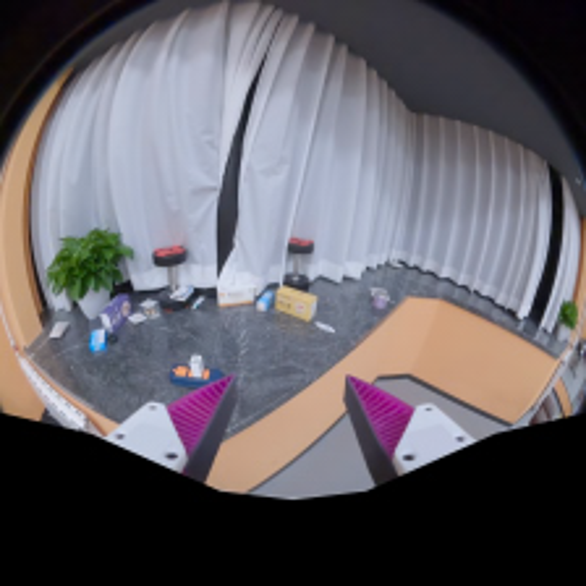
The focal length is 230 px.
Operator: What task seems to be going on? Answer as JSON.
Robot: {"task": "picking up or tidying small items scattered on a dark surface"}
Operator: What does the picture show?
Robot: A two-fingered gripper faces a dark marbled surface scattered with boxes and small items, with a potted plant and white curtains behind.
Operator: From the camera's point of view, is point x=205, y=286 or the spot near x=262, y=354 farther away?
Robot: point x=205, y=286
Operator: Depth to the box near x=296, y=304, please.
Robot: 39.3 inches
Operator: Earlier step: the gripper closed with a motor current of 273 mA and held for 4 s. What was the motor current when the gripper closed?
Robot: The motor current was 273 mA.
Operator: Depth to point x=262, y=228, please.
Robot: 38.7 inches
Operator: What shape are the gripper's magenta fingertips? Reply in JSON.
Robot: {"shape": "triangular"}
